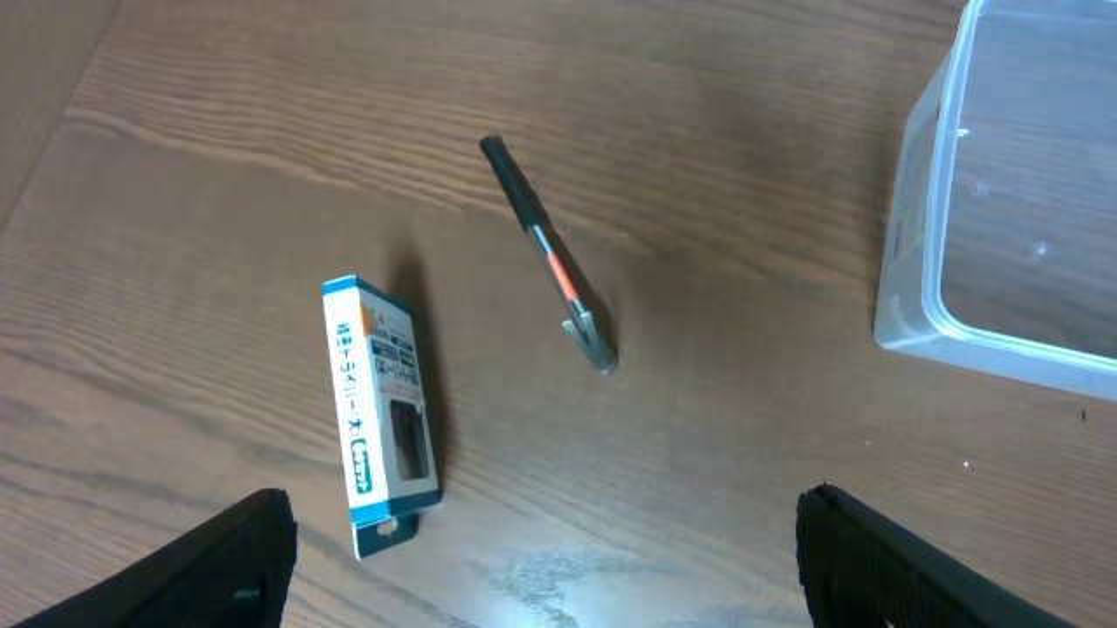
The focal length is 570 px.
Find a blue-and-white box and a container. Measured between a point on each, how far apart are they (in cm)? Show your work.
Blue-and-white box: at (374, 363), depth ≈ 30.8 cm
Container: at (999, 273), depth ≈ 34.2 cm
Gap in the image plane ≈ 37.2 cm
Depth gap = 34.2 − 30.8 = 3.4 cm
Straight-line distance = √(gap in the image plane² + depth gap²) = √(37.2² + 3.4²) = 37.4 cm
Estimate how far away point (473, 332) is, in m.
0.380
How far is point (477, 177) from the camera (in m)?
0.407
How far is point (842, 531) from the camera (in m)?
0.081
